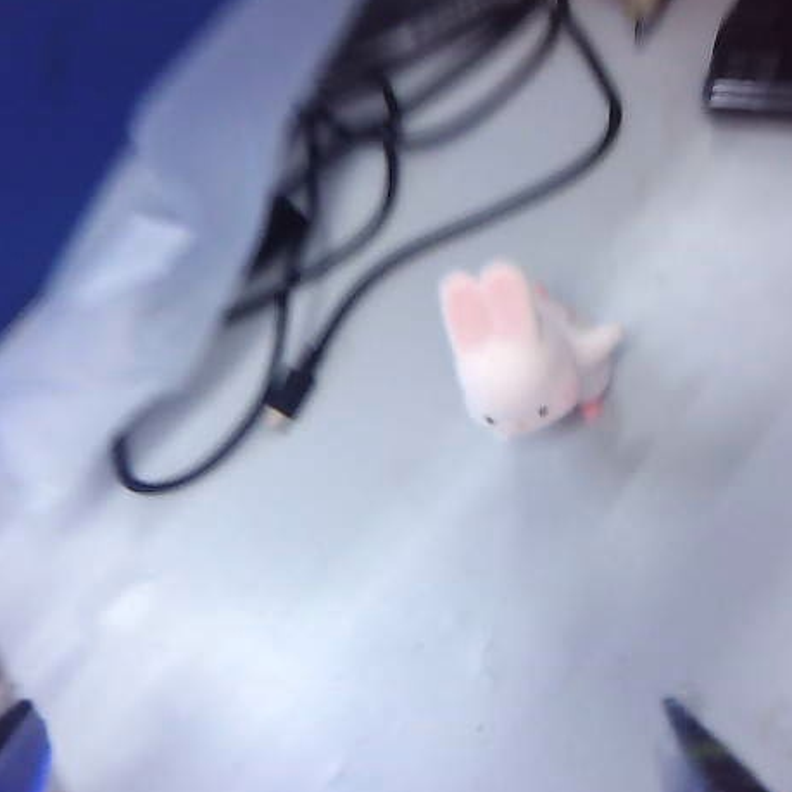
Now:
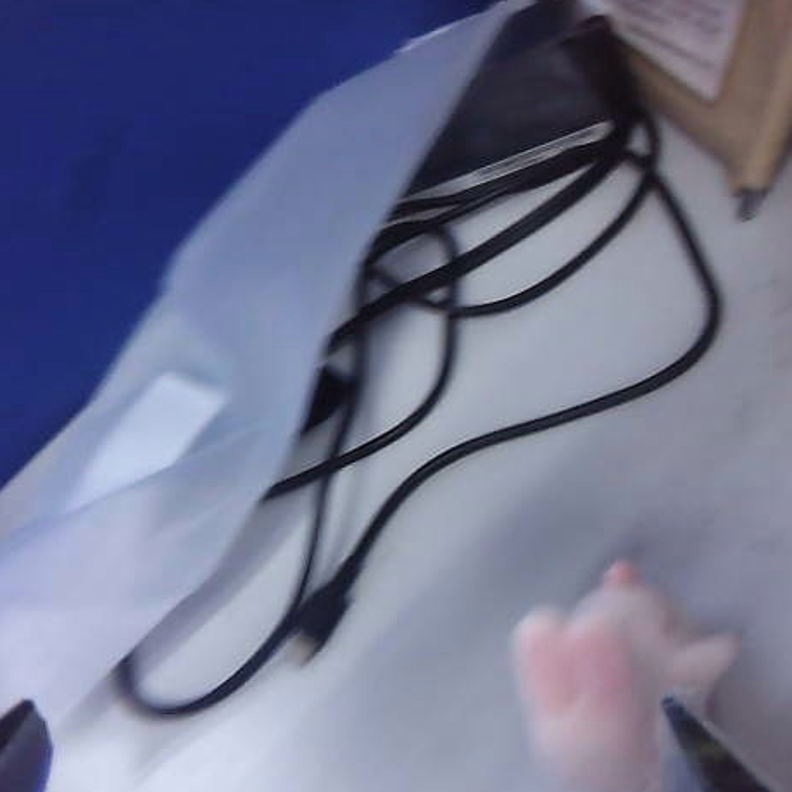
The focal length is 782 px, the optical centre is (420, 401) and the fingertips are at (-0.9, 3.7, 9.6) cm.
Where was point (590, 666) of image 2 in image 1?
[501, 301]
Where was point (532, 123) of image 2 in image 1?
out of view
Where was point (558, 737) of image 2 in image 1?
[478, 366]
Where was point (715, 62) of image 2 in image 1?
out of view
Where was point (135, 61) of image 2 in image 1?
out of view
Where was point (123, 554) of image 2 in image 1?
[109, 349]
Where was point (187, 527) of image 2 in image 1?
[164, 318]
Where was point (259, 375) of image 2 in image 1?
[220, 199]
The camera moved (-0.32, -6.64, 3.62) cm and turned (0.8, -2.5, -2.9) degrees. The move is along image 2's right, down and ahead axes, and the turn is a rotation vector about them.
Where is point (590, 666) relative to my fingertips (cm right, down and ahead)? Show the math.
Match in image 1: (501, 301)
Lens distortion: small
With the camera's turn undone = (501, 301) rotated by (-0.8, 2.5, 2.9) degrees = (540, 317)
Shift in y = 317 - 666 = -349 px
Pixels from centre = 317 - 401 = -84 px
Depth = (focal length * move down - pixels from centre * move ahead) / shift = (782 * (-6.64) - (-84) * 3.62) / (-349) = (-5192.48 - (-304.08)) / (-349) = -4888.4 / (-349) = 14.0 cm
Right of the camera = (x - centre x) * depth / focal length = (590 - 420) * 14.0 / 782 = 3.0 cm
Down from the camera = (y - centre y) * depth / focal length = (666 - 401) * 14.0 / 782 = 4.7 cm
Offset = (right, down, depth) - fingertips = (3.0, 4.7, 14.0) - (-0.9, 3.7, 9.6) = (3.9, 1.0, 4.4) cm
Would the fingertips close on that exact spot? no
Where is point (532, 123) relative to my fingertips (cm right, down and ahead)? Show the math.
Match in image 1: out of view, so can't triangulate
Depth ≈ 29.7 cm
Right of the camera = (x - centre x) * depth / focal length = (532 - 420) * 29.7 / 782 = 4.3 cm
Down from the camera = (y - centre y) * depth / focal length = (123 - 401) * 29.7 / 782 = -10.6 cm
Offset = (right, down, depth) - fingertips = (4.3, -10.6, 29.7) - (-0.9, 3.7, 9.6) = (5.2, -14.3, 20.1) cm
Would the fingertips close on that exact spot? no
